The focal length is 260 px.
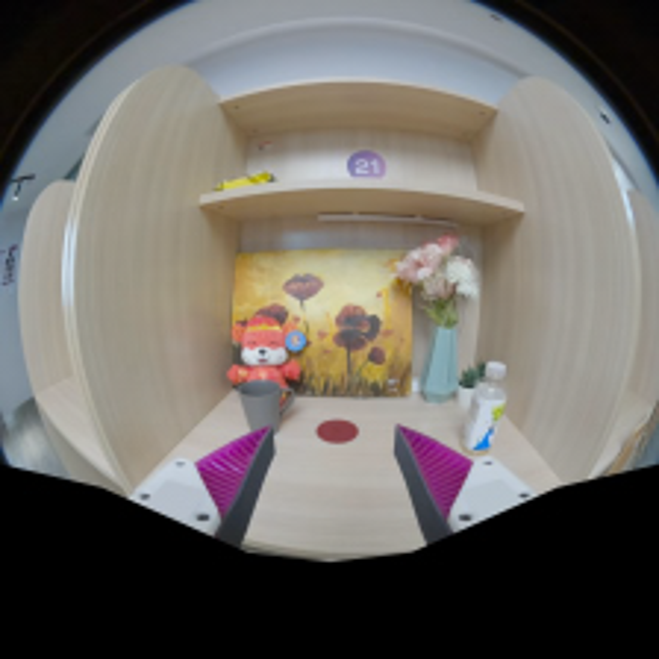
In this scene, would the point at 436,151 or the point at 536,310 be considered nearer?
the point at 536,310

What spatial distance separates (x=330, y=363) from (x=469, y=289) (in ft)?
1.283

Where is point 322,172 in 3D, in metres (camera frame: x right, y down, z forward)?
(-0.025, -0.476, 0.681)

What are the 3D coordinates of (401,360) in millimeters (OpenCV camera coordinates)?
(189, 84, 661)

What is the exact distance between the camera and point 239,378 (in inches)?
23.61

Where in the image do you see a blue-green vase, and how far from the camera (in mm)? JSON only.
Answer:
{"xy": [439, 360], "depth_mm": 594}

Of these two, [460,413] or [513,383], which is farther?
[460,413]

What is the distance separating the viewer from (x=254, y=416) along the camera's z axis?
1.539 feet

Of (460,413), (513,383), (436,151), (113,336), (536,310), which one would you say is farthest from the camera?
(436,151)

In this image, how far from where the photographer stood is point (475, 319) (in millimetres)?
715

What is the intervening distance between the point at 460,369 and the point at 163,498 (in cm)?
84.2

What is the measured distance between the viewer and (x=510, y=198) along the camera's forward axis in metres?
0.455

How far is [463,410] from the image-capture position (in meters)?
0.578

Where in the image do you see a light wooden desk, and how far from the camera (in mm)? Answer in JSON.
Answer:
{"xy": [330, 495], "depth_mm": 338}

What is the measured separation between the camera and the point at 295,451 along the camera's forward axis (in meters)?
0.452

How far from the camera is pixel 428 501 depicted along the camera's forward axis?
0.080m

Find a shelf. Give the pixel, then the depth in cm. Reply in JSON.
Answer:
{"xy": [354, 198], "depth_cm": 52.3}

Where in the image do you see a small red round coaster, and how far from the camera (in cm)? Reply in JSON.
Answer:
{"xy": [339, 430], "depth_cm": 52.3}

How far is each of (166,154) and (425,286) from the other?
0.637 m

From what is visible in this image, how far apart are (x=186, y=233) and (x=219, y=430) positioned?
0.433 m

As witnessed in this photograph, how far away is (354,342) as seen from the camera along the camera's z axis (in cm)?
67.3
